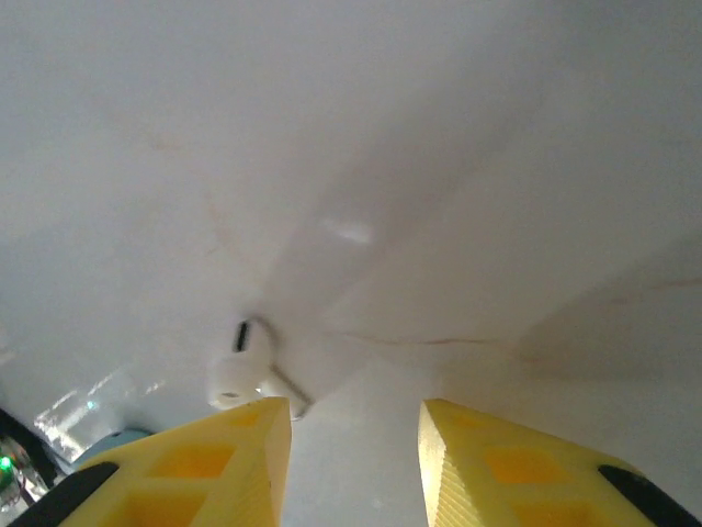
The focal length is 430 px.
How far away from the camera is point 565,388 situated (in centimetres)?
7.7

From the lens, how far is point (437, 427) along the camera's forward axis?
76 millimetres

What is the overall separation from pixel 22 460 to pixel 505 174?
0.45 metres

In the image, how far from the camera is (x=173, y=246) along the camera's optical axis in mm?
117

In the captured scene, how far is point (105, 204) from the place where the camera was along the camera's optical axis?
125 mm

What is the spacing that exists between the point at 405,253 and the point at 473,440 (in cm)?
3.4

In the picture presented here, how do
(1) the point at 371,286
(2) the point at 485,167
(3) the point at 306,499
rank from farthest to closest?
(3) the point at 306,499 > (1) the point at 371,286 > (2) the point at 485,167

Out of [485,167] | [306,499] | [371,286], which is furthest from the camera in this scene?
[306,499]

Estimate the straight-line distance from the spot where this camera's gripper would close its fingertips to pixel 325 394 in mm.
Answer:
22

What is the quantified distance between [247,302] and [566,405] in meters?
0.08

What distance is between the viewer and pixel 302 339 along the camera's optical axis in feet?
0.35

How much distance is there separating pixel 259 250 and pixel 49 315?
0.15m

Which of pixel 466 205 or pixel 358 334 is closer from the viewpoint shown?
pixel 466 205

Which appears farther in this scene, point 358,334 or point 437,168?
point 358,334

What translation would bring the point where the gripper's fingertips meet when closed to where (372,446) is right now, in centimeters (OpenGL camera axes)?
(0.5, -1.5, -2.1)

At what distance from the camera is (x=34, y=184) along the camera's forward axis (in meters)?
0.14

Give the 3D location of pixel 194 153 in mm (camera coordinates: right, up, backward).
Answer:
(-34, 24, -96)

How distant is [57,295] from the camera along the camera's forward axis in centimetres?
17.6

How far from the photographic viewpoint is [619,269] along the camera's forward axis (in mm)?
63

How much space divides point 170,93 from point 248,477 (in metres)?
0.08

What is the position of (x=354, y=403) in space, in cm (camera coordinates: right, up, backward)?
(0.2, -3.6, -11.0)

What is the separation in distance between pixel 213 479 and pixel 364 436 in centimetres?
6.1

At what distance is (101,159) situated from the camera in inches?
4.54

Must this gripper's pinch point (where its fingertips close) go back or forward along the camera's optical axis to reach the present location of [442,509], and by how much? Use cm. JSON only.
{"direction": "back", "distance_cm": 2.0}

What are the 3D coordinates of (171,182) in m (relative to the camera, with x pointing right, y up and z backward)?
(-0.043, 0.019, -0.105)

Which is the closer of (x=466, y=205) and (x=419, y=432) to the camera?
(x=466, y=205)

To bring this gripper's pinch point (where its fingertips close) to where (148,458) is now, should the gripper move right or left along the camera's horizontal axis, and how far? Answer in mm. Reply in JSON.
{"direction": "left", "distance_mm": 32}
